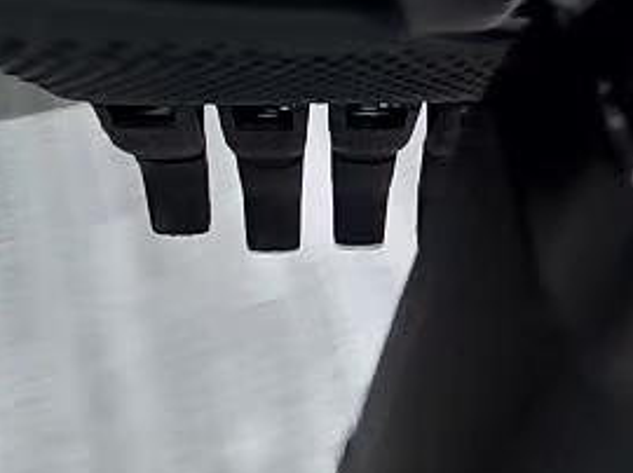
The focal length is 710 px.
**Tell me which of the spot at (111, 29) and the spot at (92, 265) sits nearer to the lens.
[A] the spot at (111, 29)
[B] the spot at (92, 265)**
[A] the spot at (111, 29)

**Tell me which of the spot at (167, 462) and the spot at (484, 467) sits nearer to the lens.
[A] the spot at (484, 467)
[B] the spot at (167, 462)**
[A] the spot at (484, 467)

**Depth estimate for the spot at (111, 350), please.
[A] 133.8cm
[B] 66.0cm
[C] 46.3cm
[D] 93.9cm**
[B] 66.0cm

**At what distance from the camera does the spot at (90, 338) appear?
[A] 18.9cm
[B] 123.3cm
[C] 35.3cm
[D] 66.0cm**
[D] 66.0cm

**How much distance separates the camera from the spot at (50, 361)?
[A] 194.2cm
[B] 112.6cm
[C] 65.3cm
[D] 37.9cm**
[C] 65.3cm

**Between the spot at (90, 338) and the spot at (484, 467), what's the distance?
[A] 34.1cm
[B] 63.2cm**
[B] 63.2cm

